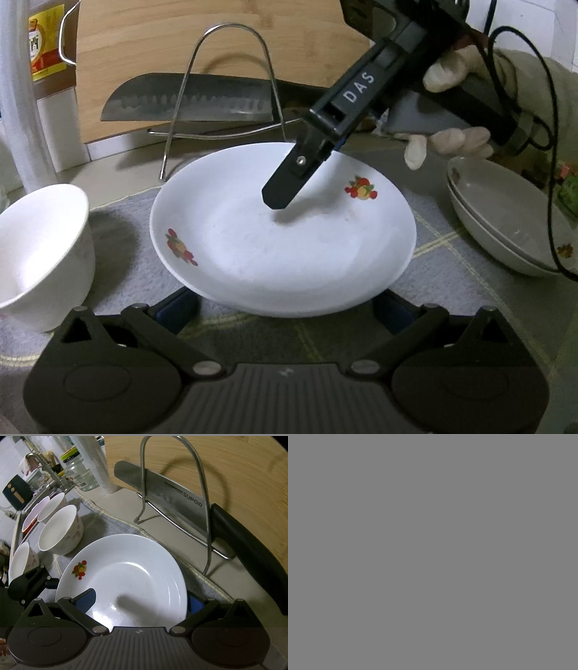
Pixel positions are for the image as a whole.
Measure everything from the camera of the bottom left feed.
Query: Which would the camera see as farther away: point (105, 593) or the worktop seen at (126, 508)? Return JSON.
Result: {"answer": "worktop seen at (126, 508)"}
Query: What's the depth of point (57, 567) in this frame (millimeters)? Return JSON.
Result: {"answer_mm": 238}
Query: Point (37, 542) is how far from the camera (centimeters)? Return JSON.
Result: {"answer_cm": 32.0}
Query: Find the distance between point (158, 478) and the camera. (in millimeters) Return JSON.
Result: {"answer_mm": 121}
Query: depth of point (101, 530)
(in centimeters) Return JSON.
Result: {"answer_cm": 24.2}
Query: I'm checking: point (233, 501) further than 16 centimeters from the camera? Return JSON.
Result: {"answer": false}
